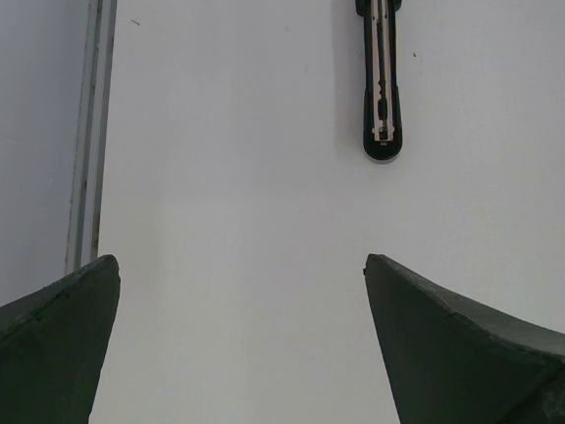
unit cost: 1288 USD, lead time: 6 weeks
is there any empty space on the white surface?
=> Yes, most of the white surface is empty.
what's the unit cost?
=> 1288 USD
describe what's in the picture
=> Two dark gripper fingers reach in from the bottom corners over a pale surface, with a slim dark object with a lighter strip down its middle at the top and a grey edge strip along the left.
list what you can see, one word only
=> Gripper
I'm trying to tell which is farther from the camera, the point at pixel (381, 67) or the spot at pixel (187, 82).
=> spot at pixel (187, 82)
